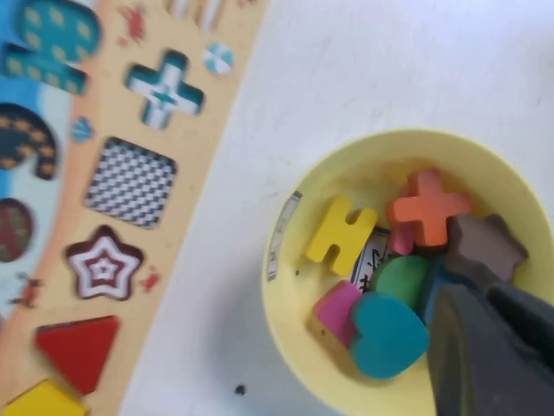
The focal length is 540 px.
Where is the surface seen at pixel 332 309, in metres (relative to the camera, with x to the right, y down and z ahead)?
(0.025, 0.045, 0.240)

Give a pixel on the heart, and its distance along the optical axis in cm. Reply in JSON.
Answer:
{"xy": [385, 335], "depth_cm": 23.1}

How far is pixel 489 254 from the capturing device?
0.22m

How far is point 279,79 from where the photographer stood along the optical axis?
24.8cm

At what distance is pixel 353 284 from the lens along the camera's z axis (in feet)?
0.80

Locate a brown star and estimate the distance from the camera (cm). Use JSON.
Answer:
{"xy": [484, 247], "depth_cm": 22.6}

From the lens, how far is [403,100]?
0.25 meters

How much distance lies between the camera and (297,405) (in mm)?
247

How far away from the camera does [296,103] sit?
24.8 cm

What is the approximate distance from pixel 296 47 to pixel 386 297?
11.9 centimetres

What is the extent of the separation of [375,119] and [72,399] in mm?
185

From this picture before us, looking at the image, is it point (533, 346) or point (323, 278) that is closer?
point (533, 346)

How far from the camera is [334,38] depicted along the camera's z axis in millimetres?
249

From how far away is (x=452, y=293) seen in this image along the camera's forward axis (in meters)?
0.11

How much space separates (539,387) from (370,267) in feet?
0.57

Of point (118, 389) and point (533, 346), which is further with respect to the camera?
point (118, 389)

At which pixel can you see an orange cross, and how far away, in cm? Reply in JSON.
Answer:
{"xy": [428, 208], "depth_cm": 23.3}

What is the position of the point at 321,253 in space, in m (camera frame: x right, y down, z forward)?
(0.019, 0.020, 0.236)

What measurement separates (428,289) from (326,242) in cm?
4.9
